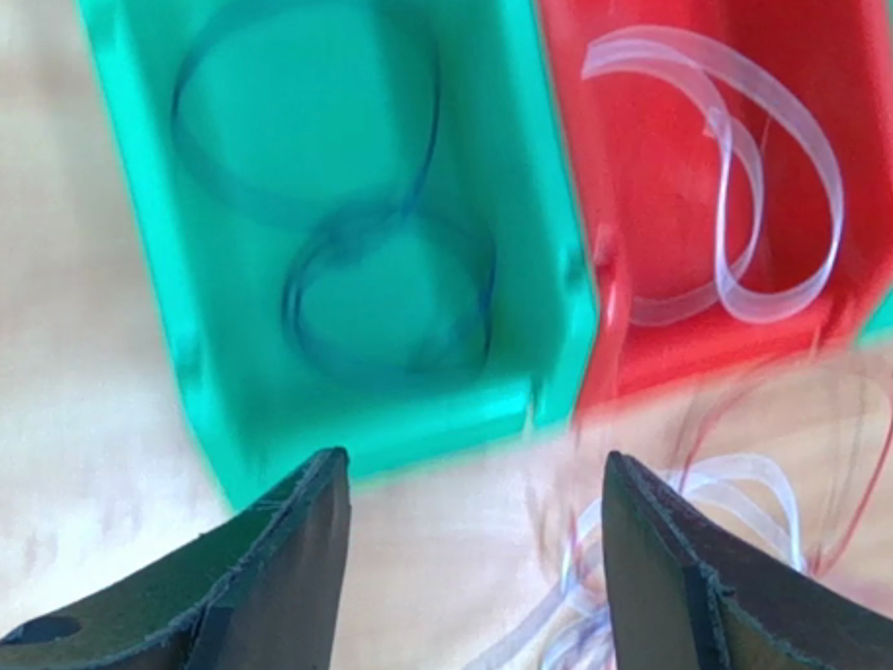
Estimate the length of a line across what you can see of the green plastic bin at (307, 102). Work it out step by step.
Real span ≈ 11.6 cm
Edges: (134, 204), (549, 100)
Span in the image = √((549 - 134)² + (204 - 100)²) = 428 px
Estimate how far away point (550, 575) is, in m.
0.337
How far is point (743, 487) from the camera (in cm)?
35.8
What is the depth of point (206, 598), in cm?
8.3
